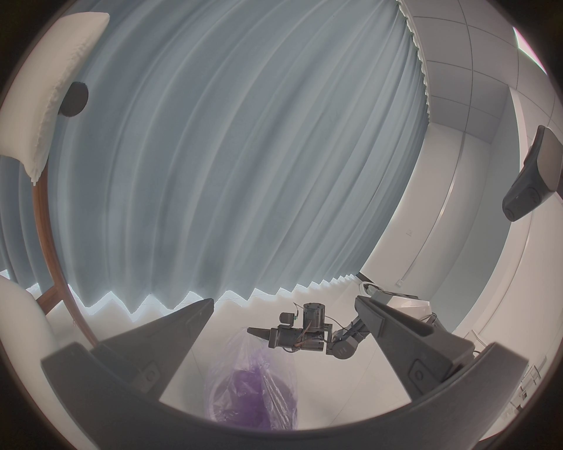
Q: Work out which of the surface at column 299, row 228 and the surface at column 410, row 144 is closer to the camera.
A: surface at column 299, row 228
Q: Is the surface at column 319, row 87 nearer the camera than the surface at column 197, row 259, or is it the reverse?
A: surface at column 319, row 87
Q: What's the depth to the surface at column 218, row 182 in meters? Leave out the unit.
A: 0.499
